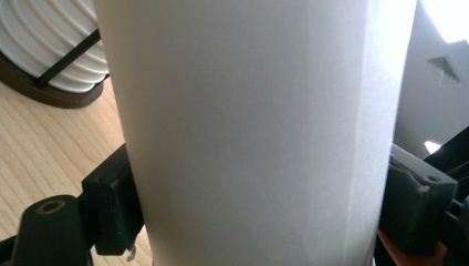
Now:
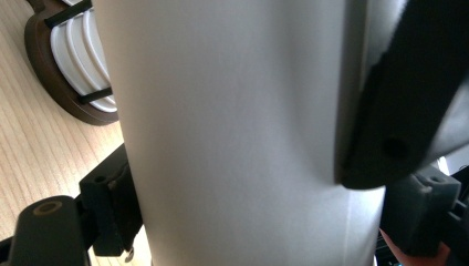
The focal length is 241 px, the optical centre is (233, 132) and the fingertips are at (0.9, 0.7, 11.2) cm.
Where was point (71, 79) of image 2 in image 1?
[18, 61]
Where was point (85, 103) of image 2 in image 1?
[45, 85]
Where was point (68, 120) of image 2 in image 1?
[29, 105]
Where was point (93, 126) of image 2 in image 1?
[65, 110]
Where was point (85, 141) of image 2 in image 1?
[58, 125]
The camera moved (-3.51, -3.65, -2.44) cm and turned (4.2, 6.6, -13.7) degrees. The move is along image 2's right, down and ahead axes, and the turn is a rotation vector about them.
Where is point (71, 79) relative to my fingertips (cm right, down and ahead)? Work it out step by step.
In image 1: (18, 61)
Lens distortion: small
With the camera's turn undone = (18, 61) rotated by (-4.2, -6.6, 13.7) degrees = (-6, 17)
Disparity in x = -6 - 71 = -77 px
Pixels from centre = -6 - 233 = -239 px
Depth = (focal length * move right - pixels from centre * move ahead) / disparity = (241 * (-3.51) - (-239) * (-2.44)) / (-77) = (-845.91 - 583.16) / (-77) = -1429.07 / (-77) = 18.6 cm
Right of the camera ~ -12.7 cm
Down from the camera ~ -4.2 cm
Offset = (right, down, depth) - fingertips = (-12.7, -4.2, 18.6) - (0.9, 0.7, 11.2) = (-13.6, -4.9, 7.4) cm
Between the fingers? no
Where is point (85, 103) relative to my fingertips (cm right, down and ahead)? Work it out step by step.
In image 1: (45, 85)
Lens distortion: small
With the camera's turn undone = (45, 85) rotated by (-4.2, -6.6, 13.7) degrees = (17, 49)
Disparity in x = 17 - 85 = -68 px
Pixels from centre = 17 - 233 = -216 px
Depth = (focal length * move right - pixels from centre * move ahead) / disparity = (241 * (-3.51) - (-216) * (-2.44)) / (-68) = (-845.91 - 527.04) / (-68) = -1372.95 / (-68) = 20.2 cm
Right of the camera = (x - centre x) * depth / focal length = (85 - 233) * 20.2 / 241 = -12.4 cm
Down from the camera = (y - centre y) * depth / focal length = (103 - 132) * 20.2 / 241 = -2.4 cm
Offset = (right, down, depth) - fingertips = (-12.4, -2.4, 20.2) - (0.9, 0.7, 11.2) = (-13.3, -3.1, 9.0) cm
Between the fingers? no
